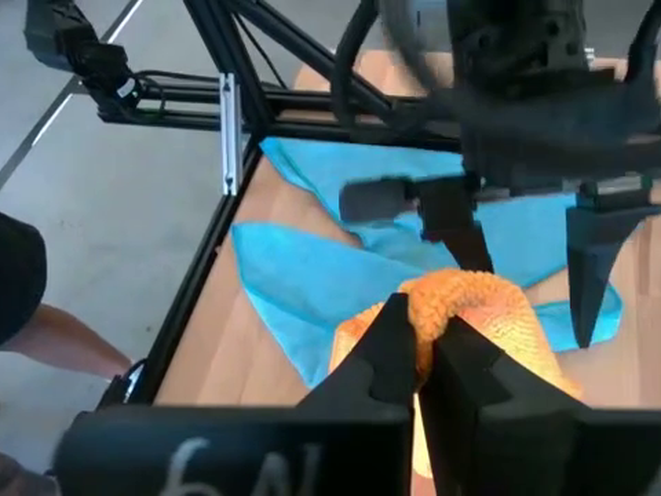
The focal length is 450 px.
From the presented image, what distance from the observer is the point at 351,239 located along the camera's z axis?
53.9 cm

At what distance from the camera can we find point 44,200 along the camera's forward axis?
1.992m

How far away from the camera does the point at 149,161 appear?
6.492 ft

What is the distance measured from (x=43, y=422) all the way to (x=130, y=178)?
96.8 centimetres

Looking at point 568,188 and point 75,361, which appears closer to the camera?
point 568,188

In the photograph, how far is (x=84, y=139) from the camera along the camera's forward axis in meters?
2.145

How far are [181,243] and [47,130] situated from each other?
1.098 metres

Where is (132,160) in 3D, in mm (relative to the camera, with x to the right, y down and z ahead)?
(-844, -377, 2005)

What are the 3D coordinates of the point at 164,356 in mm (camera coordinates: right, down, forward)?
(-183, 120, 516)

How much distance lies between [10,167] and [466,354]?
2573mm

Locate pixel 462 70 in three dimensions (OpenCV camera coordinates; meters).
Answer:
(0.058, -0.078, 0.194)

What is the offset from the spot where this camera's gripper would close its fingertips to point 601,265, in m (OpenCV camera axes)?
(0.110, -0.010, 0.097)

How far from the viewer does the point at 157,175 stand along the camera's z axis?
1.927 m

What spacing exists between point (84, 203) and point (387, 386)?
2136 millimetres

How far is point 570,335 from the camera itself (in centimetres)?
40.7

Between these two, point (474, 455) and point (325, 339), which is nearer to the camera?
point (474, 455)

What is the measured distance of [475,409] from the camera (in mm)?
59

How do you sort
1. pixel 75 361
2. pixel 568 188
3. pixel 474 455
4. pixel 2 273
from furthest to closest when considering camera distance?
pixel 75 361
pixel 2 273
pixel 568 188
pixel 474 455

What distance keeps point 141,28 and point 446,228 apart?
280.3cm

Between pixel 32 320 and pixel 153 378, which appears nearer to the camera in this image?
pixel 153 378

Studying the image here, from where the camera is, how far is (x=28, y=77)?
249.9 centimetres

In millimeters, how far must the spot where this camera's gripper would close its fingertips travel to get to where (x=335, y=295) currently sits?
389

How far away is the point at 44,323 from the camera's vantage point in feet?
3.412

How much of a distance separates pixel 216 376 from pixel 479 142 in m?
0.394

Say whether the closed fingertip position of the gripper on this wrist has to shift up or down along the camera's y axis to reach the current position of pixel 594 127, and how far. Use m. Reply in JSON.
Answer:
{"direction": "up", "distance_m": 0.060}

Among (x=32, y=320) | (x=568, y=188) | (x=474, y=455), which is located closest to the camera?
(x=474, y=455)

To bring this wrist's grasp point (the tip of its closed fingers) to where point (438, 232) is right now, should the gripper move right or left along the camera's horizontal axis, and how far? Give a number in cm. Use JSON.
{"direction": "right", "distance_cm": 3.2}
